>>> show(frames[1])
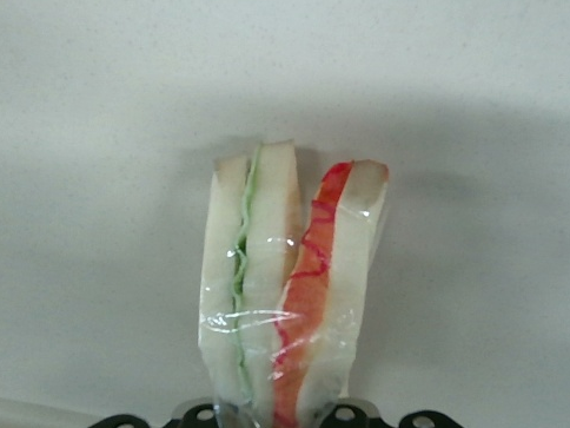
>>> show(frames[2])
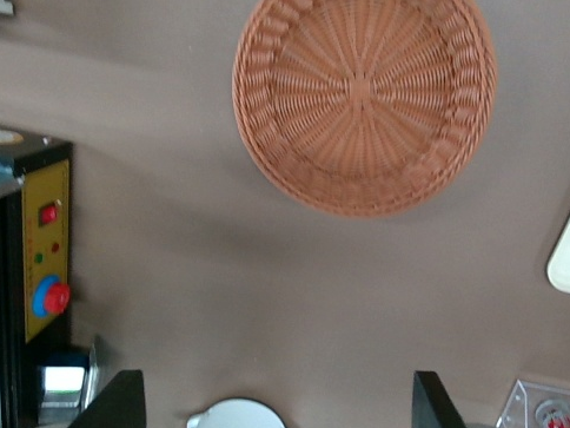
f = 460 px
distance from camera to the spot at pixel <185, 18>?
22.3 inches.
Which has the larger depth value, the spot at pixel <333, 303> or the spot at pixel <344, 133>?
The spot at pixel <333, 303>.
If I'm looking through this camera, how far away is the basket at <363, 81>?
21.6 inches.
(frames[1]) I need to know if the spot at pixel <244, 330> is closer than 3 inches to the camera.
No.
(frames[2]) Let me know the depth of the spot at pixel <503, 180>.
22.5 inches.
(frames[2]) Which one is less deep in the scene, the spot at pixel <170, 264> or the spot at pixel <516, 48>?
The spot at pixel <516, 48>.
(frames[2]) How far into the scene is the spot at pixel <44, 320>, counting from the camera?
25.6 inches.
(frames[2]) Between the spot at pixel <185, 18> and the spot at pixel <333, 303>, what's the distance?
16.7 inches.
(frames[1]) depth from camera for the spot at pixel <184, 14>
6.0 inches.
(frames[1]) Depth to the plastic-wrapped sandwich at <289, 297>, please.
4.7 inches.
